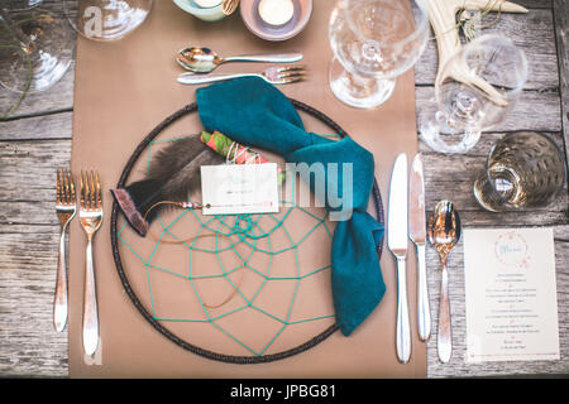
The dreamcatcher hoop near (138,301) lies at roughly 63cm from the camera.
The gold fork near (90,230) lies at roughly 65cm from the camera.
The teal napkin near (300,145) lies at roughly 64cm from the camera.
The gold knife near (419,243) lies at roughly 64cm from the camera.
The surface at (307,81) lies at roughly 67cm from the camera.
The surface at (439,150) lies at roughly 67cm from the camera.
